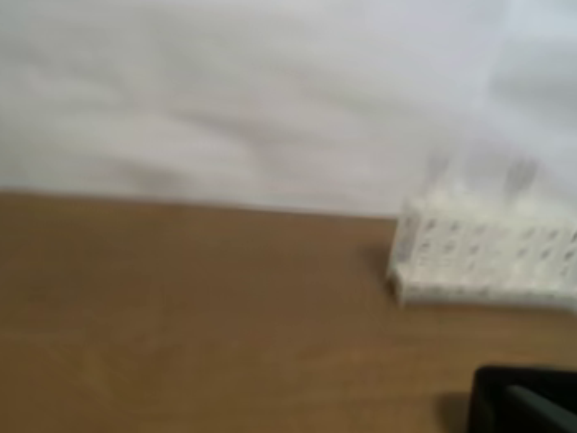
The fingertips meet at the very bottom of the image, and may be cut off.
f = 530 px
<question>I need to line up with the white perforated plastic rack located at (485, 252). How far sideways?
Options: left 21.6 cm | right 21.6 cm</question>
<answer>right 21.6 cm</answer>
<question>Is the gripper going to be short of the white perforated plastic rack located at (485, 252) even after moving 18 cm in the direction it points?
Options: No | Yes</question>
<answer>Yes</answer>
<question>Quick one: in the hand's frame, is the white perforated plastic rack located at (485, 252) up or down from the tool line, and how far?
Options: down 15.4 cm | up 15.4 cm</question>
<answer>down 15.4 cm</answer>
